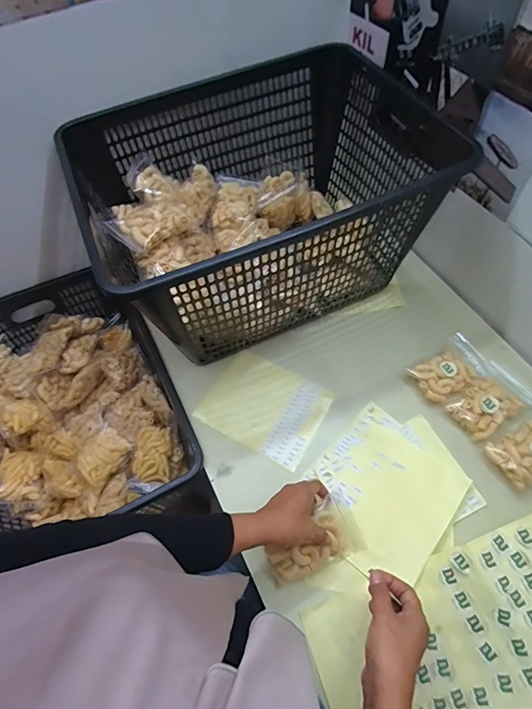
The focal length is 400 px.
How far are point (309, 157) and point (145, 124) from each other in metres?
0.352

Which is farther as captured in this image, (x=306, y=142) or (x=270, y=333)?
(x=306, y=142)

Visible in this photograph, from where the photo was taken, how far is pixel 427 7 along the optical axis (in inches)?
23.61

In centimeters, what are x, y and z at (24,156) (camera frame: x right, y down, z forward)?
(-52.7, -43.2, 86.9)

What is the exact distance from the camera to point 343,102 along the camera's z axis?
2.593 ft

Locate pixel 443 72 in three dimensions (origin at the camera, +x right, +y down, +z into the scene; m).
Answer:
(0.278, -0.442, 0.623)

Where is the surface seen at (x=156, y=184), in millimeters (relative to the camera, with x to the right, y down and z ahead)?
(-201, -311, 729)

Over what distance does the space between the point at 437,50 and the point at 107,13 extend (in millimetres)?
503

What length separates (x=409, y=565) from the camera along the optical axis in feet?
1.857

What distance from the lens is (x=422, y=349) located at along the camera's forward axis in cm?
75.7

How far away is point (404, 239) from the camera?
671 millimetres

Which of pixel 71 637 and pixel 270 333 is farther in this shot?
pixel 270 333

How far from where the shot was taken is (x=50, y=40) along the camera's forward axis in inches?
23.97

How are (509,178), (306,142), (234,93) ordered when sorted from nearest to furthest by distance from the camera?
(509,178), (234,93), (306,142)

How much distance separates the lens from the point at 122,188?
2.578 ft

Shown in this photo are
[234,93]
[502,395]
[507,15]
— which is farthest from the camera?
[234,93]

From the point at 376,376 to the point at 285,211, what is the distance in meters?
0.400

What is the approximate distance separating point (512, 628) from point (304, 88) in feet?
3.085

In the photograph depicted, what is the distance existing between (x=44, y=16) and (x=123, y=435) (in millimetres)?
708

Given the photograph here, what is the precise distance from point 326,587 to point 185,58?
3.080 ft

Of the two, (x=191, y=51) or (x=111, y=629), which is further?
(x=191, y=51)

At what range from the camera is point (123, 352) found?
3.024ft

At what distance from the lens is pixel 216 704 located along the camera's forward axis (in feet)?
0.732
